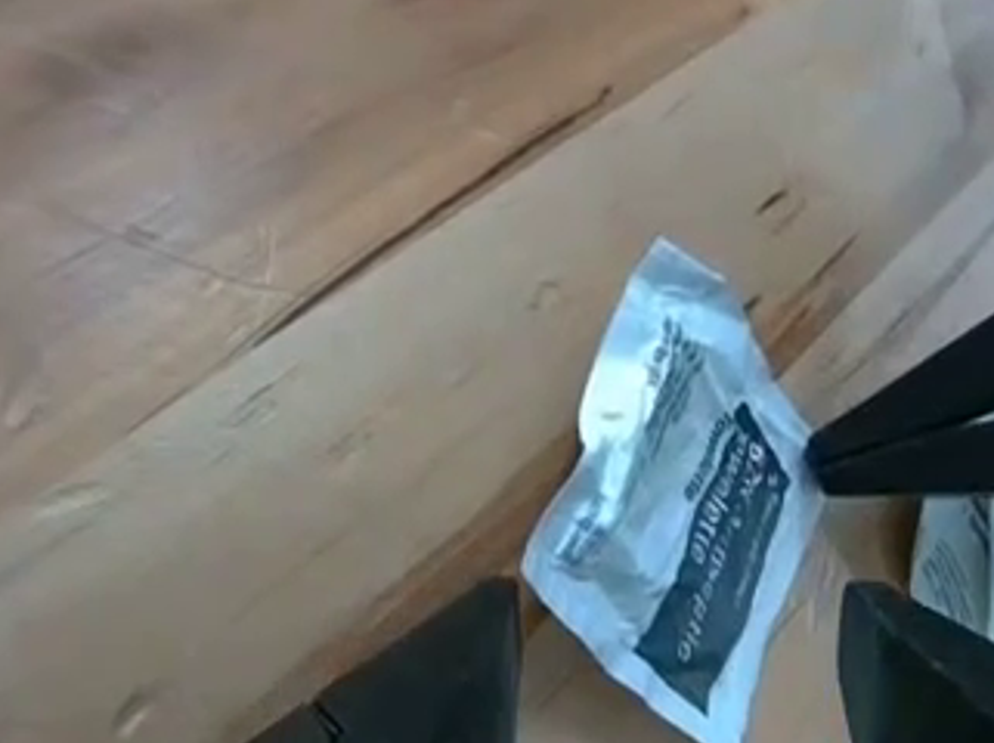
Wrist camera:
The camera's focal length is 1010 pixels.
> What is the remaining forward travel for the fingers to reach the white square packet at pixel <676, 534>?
18 mm
